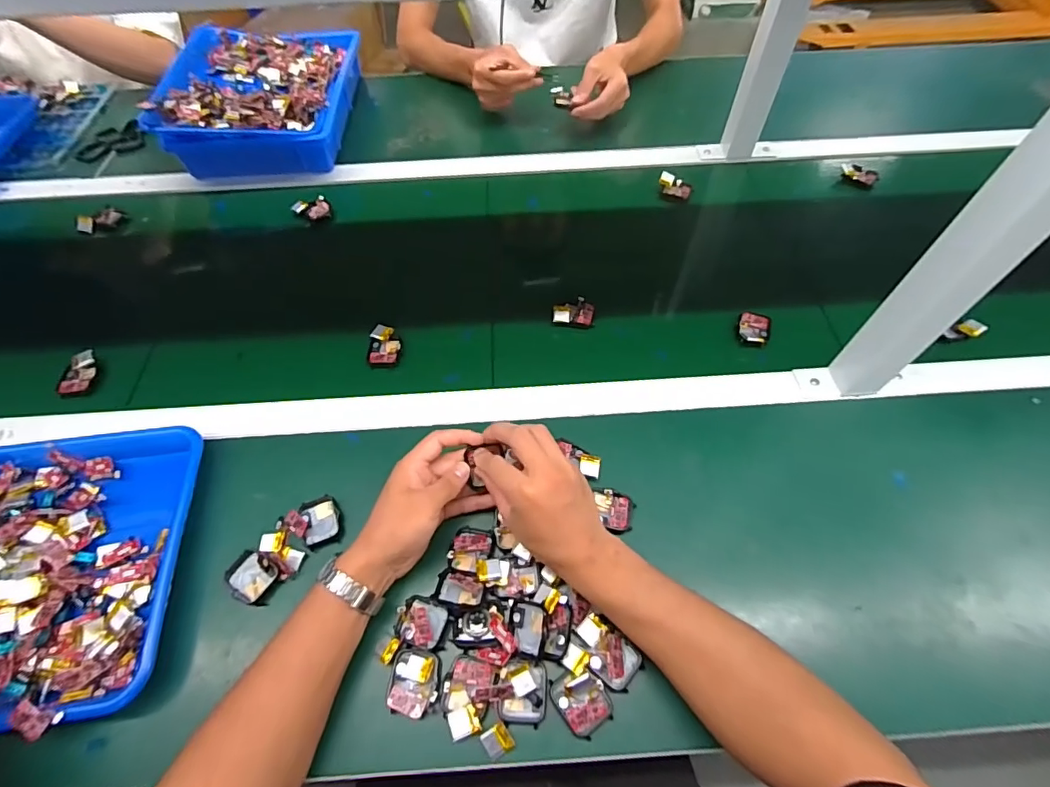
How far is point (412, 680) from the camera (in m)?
0.398
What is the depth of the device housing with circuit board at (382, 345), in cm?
59.2
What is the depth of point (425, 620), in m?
0.419
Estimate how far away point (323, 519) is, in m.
0.469
